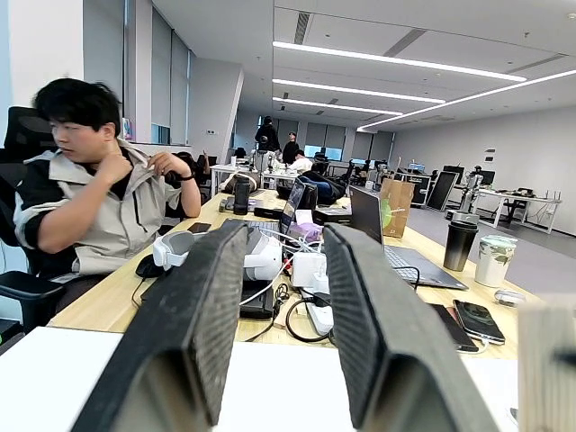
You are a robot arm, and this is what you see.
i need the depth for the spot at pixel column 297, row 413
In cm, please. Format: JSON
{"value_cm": 35.6}

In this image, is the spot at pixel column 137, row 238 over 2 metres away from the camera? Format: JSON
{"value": false}

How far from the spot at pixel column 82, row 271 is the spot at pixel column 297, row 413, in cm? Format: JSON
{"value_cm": 83.6}

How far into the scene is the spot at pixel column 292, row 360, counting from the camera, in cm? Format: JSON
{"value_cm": 44.7}

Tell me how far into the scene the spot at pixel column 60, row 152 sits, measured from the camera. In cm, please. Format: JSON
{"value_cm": 88.1}

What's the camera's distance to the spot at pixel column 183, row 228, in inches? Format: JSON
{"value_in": 44.9}

